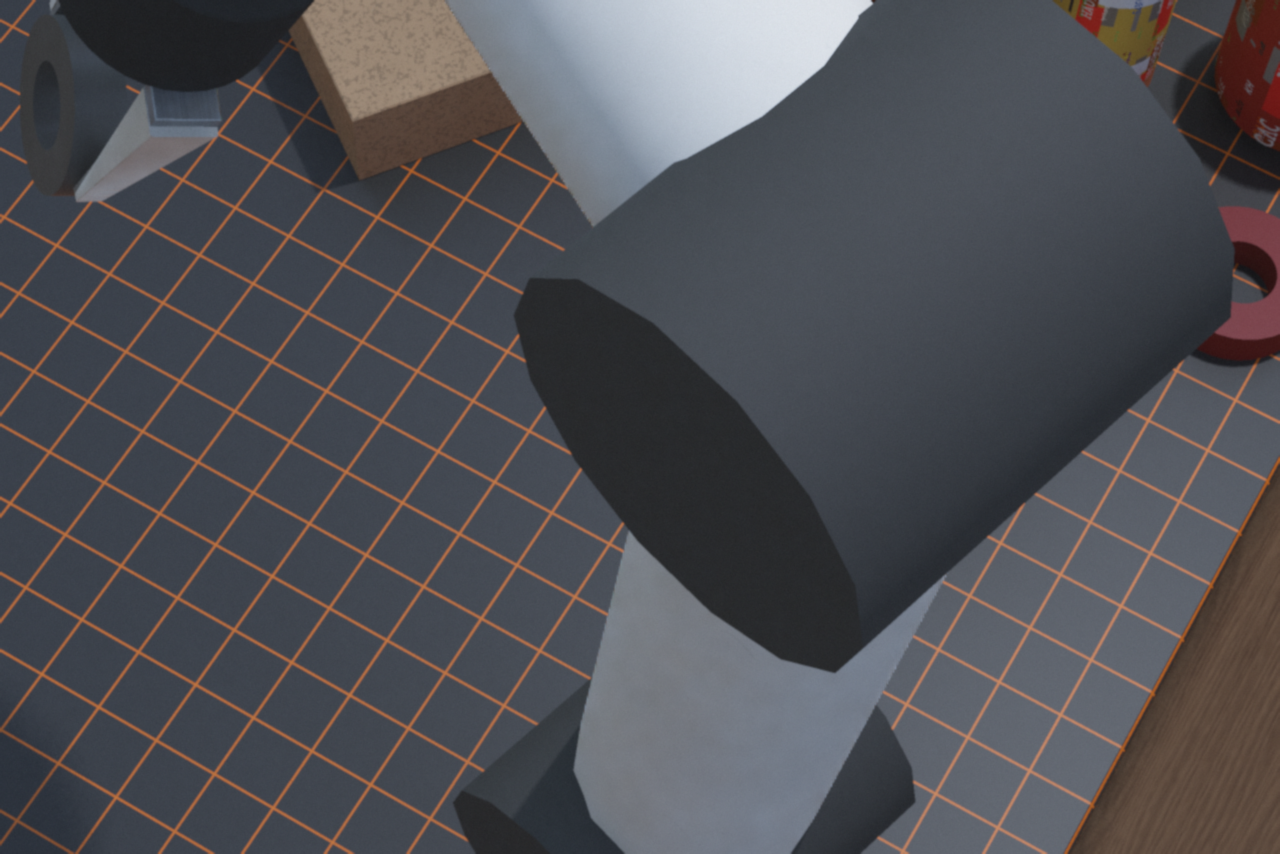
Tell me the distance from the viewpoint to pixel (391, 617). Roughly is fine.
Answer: 1.2 m
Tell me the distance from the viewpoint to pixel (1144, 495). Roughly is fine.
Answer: 1.3 m
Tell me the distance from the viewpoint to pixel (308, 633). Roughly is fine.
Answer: 1.2 m
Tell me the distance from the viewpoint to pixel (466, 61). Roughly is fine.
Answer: 1.3 m
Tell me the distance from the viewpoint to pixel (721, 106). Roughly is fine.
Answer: 0.7 m
